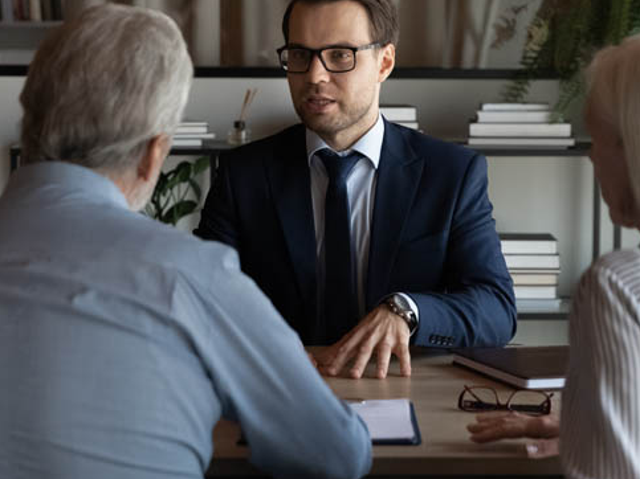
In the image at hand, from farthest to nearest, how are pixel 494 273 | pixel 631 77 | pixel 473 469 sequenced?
pixel 494 273 → pixel 473 469 → pixel 631 77

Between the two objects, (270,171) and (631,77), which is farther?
(270,171)

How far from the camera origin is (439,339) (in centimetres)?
245

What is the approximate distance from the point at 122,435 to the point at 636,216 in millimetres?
612

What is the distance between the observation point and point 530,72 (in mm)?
4579

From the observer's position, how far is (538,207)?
4.80m

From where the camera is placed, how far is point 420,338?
7.87 ft

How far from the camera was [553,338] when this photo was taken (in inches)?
192

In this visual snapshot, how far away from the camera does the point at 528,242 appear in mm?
4482

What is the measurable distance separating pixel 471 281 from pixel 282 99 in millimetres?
2209

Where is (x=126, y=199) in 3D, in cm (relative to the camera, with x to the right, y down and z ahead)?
(-23, -5, 171)

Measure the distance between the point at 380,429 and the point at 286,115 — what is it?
2.92m

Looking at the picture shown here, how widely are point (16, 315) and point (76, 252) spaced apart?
3.6 inches

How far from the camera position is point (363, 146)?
273 cm

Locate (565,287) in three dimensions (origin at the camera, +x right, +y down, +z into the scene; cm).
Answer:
(83, 16, 479)

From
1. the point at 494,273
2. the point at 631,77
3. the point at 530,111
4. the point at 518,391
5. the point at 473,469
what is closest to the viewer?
the point at 631,77

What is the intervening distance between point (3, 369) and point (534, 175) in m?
3.50

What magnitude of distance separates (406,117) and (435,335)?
214 cm

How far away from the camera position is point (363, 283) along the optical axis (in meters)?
2.68

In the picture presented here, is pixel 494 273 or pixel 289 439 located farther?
pixel 494 273

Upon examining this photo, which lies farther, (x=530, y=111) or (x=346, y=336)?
(x=530, y=111)

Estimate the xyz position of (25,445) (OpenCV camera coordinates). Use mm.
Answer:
(-304, 212, 1469)

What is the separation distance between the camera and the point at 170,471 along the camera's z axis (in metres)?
1.52
